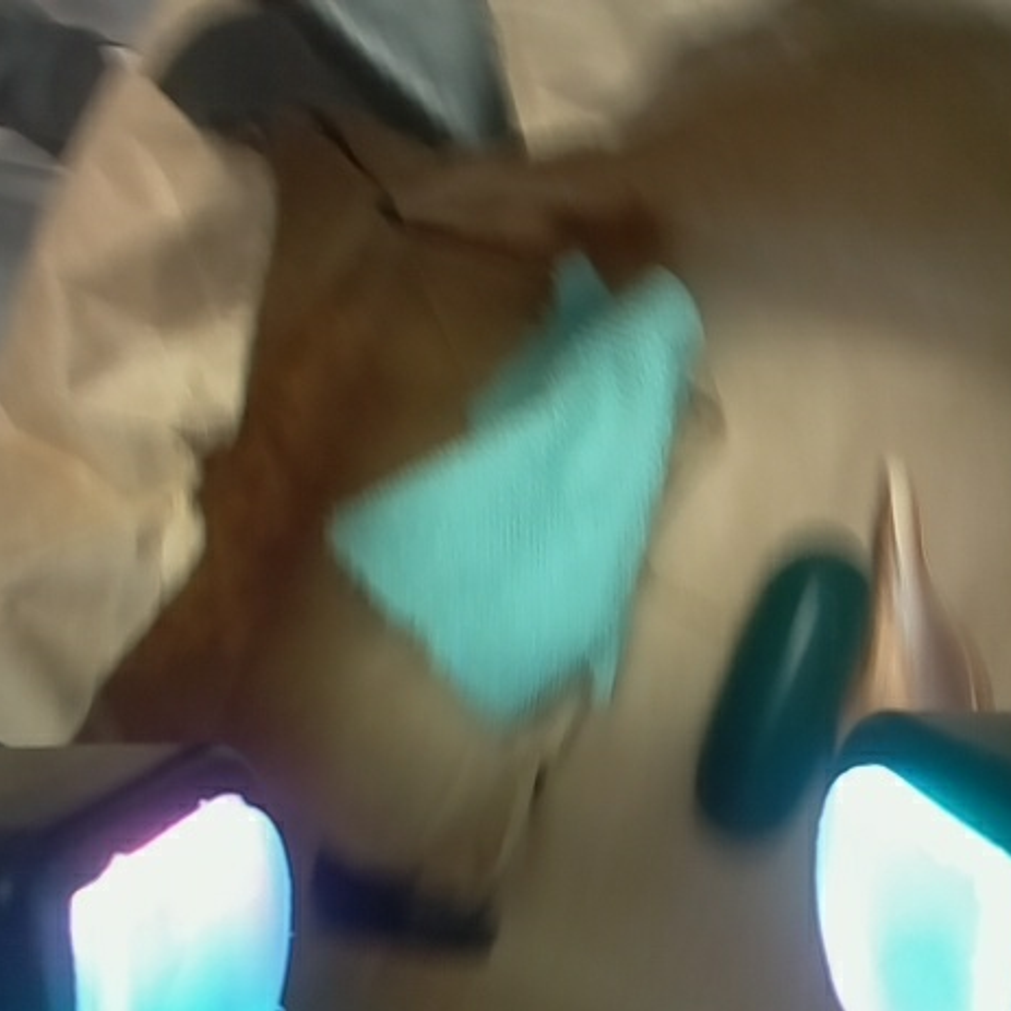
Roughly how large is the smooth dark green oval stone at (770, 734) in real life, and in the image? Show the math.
Physical size ≈ 6.9 cm
Edge pixels: (736, 834), (832, 553)
Size in pixels = √((832 - 736)² + (834 - 553)²) = 297 px
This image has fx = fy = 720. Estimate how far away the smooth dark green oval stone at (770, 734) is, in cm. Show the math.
Depth = focal length · physical size / size in pixels = 720 · 6.9 / 297 = 16.7 cm
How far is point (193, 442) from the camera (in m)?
0.092
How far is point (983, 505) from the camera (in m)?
0.171
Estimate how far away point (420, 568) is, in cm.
15.7
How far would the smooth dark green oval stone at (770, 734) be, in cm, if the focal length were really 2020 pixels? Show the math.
Depth = focal length · physical size / size in pixels = 2020 · 6.9 / 297 = 46.9 cm
